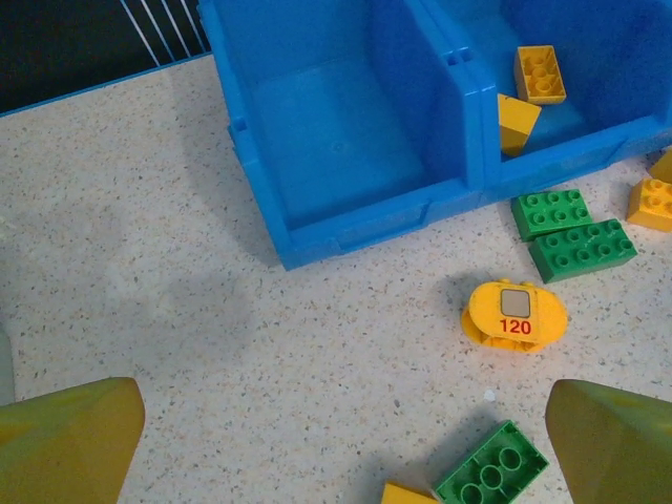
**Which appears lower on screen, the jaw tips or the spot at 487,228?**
The jaw tips.

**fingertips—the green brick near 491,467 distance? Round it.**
8 in.

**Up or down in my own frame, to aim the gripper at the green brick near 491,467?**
Down.

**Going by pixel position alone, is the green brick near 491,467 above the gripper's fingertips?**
No.

